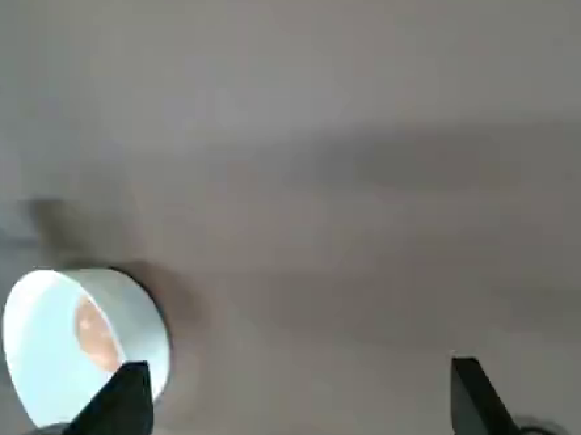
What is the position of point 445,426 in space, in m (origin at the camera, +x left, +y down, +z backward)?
(-0.079, 0.106, -0.259)

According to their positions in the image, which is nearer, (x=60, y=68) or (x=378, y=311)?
(x=378, y=311)

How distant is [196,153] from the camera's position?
32.0 centimetres

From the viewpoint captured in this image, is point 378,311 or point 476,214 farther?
point 378,311

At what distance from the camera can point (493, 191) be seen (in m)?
0.229

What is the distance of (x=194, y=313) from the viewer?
34.0cm

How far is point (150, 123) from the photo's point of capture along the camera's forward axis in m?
0.337

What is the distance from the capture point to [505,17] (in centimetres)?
21.4

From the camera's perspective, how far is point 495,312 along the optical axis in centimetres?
23.7

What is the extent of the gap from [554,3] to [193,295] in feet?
0.863

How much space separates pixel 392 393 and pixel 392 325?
3.8cm

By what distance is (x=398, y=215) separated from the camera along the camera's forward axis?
0.839 feet

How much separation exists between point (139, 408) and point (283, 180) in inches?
6.72

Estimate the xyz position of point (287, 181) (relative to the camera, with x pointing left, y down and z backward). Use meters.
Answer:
(0.001, -0.021, -0.288)

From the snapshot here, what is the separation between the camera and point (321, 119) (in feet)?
0.887

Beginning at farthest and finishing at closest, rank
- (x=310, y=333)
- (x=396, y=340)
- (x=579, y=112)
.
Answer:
(x=310, y=333) > (x=396, y=340) > (x=579, y=112)

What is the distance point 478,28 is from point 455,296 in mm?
128

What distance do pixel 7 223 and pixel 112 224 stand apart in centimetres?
12.6

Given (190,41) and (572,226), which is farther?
(190,41)

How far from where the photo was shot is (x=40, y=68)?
388 mm

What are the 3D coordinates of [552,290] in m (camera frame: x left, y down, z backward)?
(-0.118, 0.033, -0.222)

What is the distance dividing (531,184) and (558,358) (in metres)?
0.080

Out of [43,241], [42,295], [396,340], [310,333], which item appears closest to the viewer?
[396,340]
